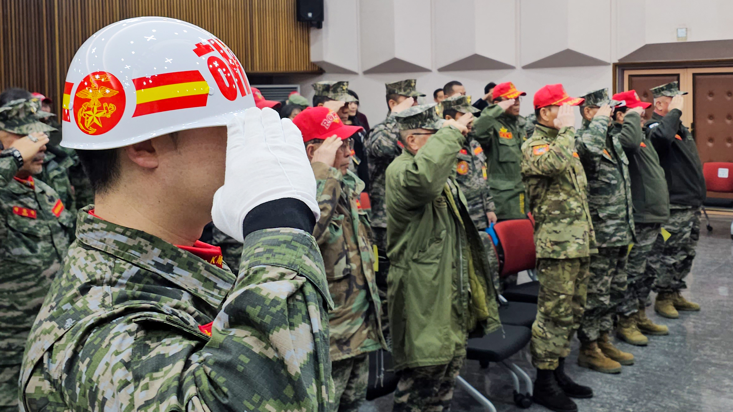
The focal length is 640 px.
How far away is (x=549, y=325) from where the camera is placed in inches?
133

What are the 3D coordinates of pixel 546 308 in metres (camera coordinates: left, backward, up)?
(-0.95, -3.37, -0.54)

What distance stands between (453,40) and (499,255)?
15.8 ft

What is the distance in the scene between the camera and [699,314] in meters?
4.77

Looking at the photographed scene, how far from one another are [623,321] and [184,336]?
4.20 m

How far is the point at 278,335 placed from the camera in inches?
24.6

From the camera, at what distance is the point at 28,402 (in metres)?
0.71

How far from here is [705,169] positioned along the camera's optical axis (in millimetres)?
7586

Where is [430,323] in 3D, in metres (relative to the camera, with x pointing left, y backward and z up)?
(-0.27, -2.71, -0.50)

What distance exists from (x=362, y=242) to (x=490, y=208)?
8.19 feet

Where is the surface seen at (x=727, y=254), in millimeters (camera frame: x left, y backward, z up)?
(-3591, -6359, -480)

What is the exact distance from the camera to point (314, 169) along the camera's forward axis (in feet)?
7.77

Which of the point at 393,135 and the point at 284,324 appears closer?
the point at 284,324

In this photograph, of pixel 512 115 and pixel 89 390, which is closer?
pixel 89 390

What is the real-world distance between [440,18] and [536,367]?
5.55 m

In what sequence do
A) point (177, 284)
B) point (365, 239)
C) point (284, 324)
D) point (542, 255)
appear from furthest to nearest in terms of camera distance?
point (542, 255) > point (365, 239) > point (177, 284) > point (284, 324)

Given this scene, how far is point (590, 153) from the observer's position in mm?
3781

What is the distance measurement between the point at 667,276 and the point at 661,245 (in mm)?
281

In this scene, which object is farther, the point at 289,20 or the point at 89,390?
the point at 289,20

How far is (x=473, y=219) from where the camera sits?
468 cm

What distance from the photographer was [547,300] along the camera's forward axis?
3391 millimetres

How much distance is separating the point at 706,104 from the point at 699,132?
15.2 inches

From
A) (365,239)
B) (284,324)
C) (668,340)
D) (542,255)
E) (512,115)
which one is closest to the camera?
(284,324)
